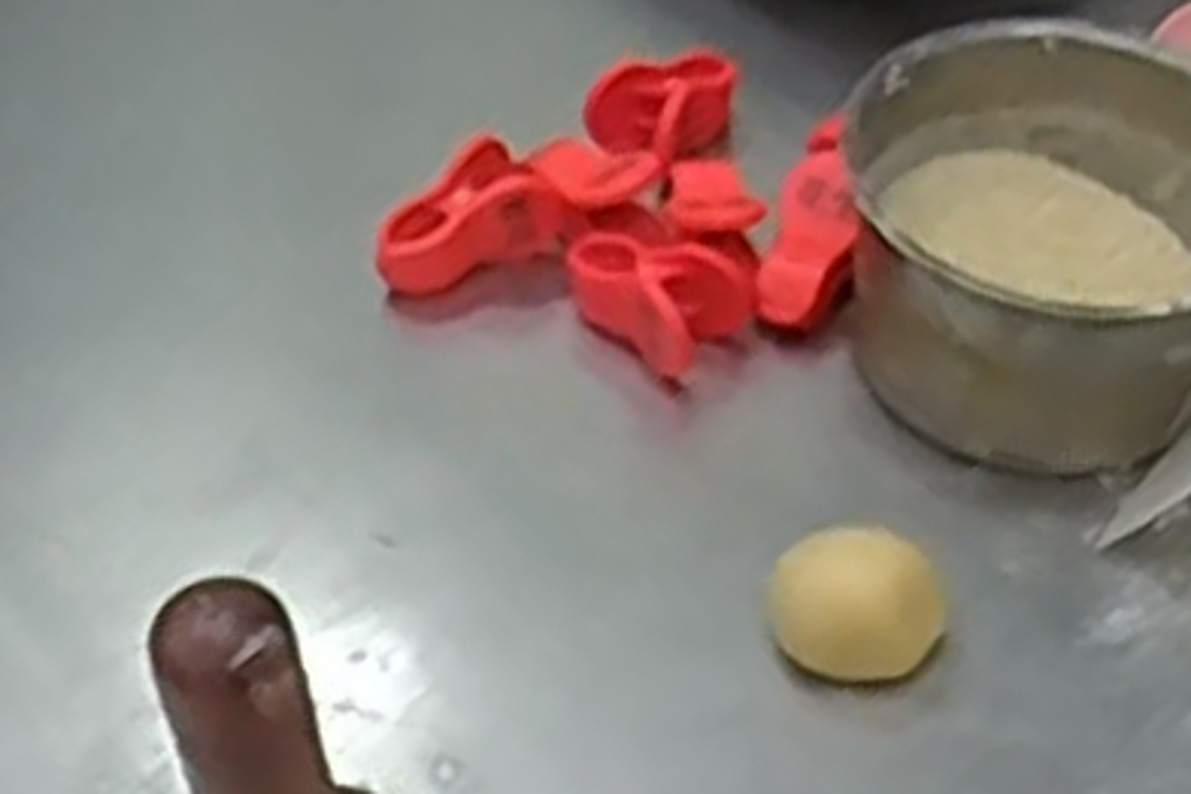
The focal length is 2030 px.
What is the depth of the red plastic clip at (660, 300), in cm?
63.4
